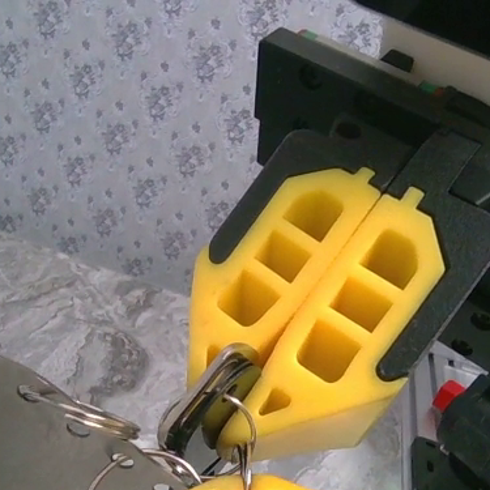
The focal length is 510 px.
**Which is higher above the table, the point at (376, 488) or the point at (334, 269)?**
The point at (334, 269)

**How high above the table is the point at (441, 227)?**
About 32.3 centimetres

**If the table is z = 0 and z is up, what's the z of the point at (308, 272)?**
About 30.7 centimetres

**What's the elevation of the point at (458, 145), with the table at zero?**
About 33.7 centimetres

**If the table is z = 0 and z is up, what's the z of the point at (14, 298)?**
About 0.0 centimetres

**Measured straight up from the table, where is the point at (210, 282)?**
About 30.0 centimetres

